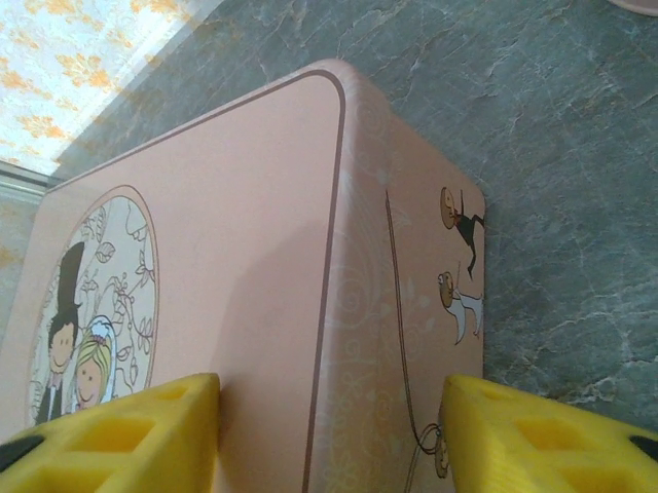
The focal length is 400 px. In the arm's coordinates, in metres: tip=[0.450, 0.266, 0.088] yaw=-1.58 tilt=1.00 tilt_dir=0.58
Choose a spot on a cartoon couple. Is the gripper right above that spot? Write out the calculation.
Cartoon couple: pixel (97, 351)
Where the gripper would land: (334, 394)
Offset right in the picture ≈ -0.092 m
Offset up in the picture ≈ 0.012 m
Picture right, in the arm's axes = (cos(yaw), sin(yaw)) = (cos(-1.58), sin(-1.58)) = (-0.009, -1.000)
Picture up, in the arm's axes = (-sin(yaw), cos(yaw)) = (1.000, -0.009)
Move = offset right * picture right + offset up * picture up = -0.092 * (-0.009, -1.000) + 0.012 * (1.000, -0.009) = (0.013, 0.092) m
Target = tip + move = (0.450, 0.266) + (0.013, 0.092) = (0.463, 0.358) m
Length of the move = sqrt(0.013^2 + 0.092^2) = 0.093 m
Lined up (within 0.02 m)? 0.093 >= 0.02, so no
